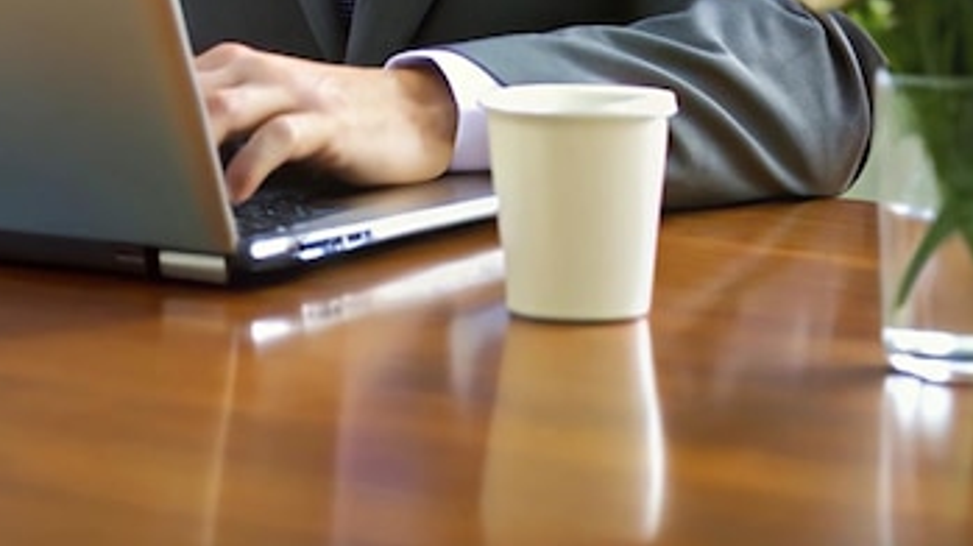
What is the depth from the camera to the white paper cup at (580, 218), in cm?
224.3
